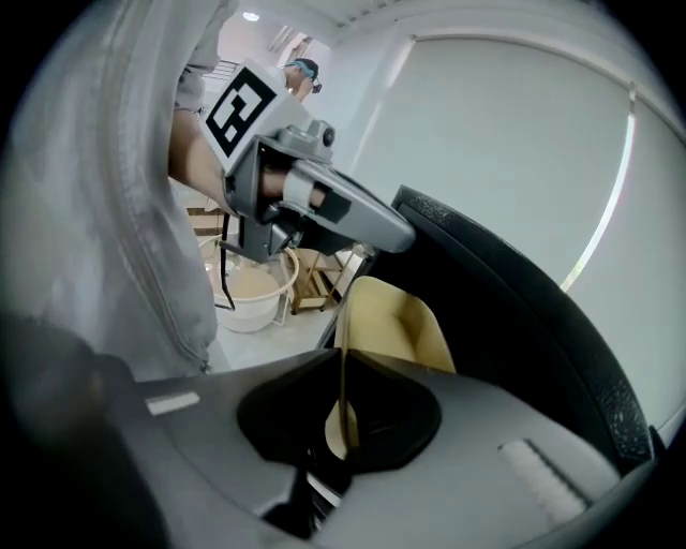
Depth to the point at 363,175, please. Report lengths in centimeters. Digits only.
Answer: 130.3
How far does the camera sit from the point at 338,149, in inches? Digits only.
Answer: 47.5
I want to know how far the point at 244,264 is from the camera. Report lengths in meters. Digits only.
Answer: 1.111
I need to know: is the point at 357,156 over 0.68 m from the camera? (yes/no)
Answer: Yes.
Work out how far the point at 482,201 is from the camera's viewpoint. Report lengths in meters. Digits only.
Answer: 0.690
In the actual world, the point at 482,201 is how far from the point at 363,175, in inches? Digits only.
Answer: 38.0
